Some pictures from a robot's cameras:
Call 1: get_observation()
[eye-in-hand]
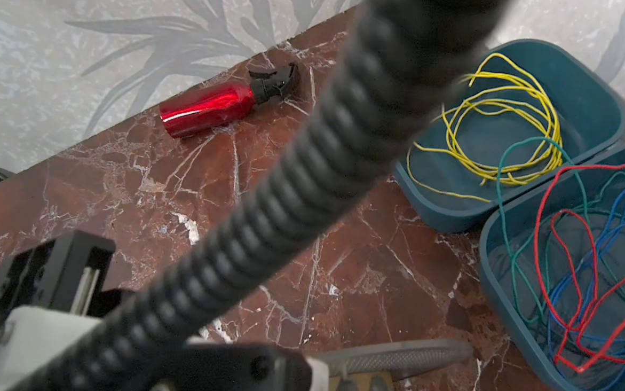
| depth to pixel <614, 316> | 0.308 m. |
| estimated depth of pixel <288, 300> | 0.386 m. |
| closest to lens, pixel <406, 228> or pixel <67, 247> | Pixel <67, 247>. |
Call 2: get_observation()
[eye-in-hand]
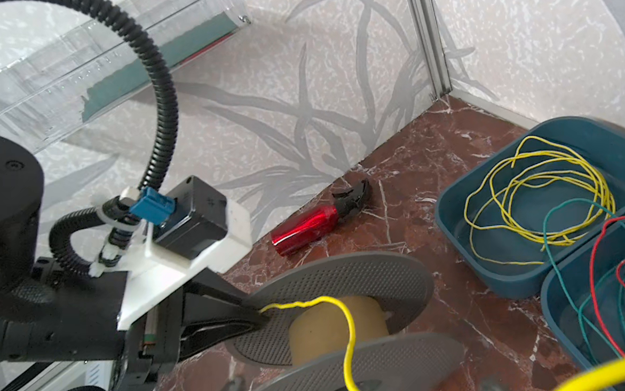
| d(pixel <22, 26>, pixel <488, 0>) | 0.650 m. |
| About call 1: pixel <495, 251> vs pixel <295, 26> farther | Pixel <295, 26>. |
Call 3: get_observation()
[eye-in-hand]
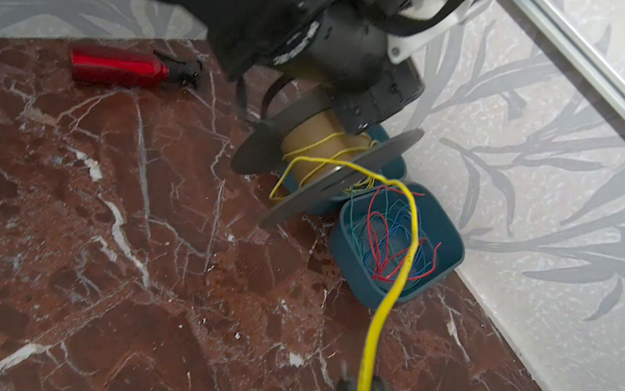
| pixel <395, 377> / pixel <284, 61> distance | 0.472 m. |
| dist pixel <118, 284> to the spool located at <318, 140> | 0.272 m. |
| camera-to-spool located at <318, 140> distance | 0.345 m. |
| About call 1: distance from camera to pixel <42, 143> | 0.607 m. |
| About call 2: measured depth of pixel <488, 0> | 0.532 m. |
